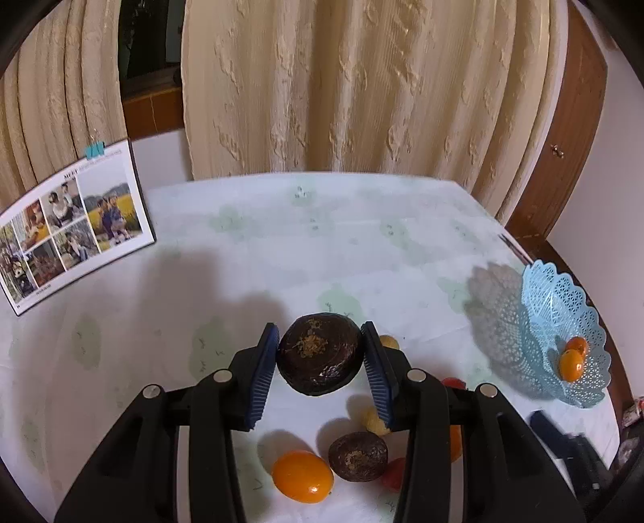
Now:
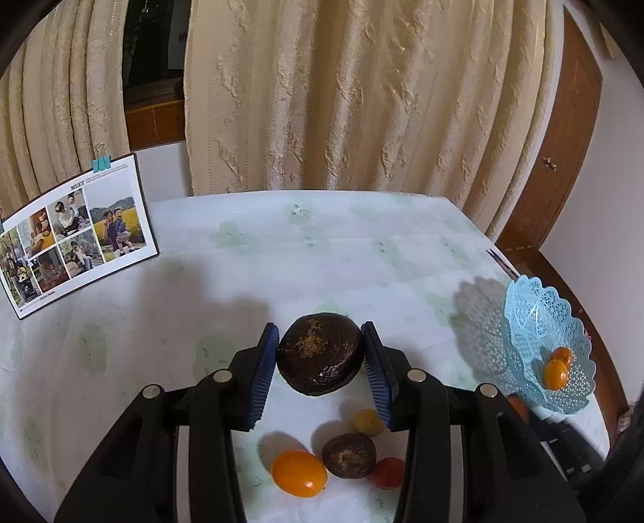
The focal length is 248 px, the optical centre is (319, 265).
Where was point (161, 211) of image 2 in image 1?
[158, 197]
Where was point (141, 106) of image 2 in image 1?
[139, 95]
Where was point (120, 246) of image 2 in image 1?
[115, 235]
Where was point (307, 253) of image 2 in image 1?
[312, 236]
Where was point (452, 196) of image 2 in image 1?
[461, 179]
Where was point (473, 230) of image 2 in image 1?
[483, 214]
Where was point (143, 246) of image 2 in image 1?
[140, 234]
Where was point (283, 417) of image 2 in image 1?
[286, 414]
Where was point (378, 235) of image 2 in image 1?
[386, 218]
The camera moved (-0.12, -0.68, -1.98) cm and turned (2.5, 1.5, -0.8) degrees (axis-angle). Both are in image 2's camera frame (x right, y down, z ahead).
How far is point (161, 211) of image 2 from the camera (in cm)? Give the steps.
Same point in image 1: (158, 197)
Lens distortion: too large to triangulate
Estimated depth ≈ 32.9 cm
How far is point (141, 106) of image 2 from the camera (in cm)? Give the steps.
Same point in image 1: (139, 95)
Lens distortion: too large to triangulate
Estimated depth ≈ 41.3 cm
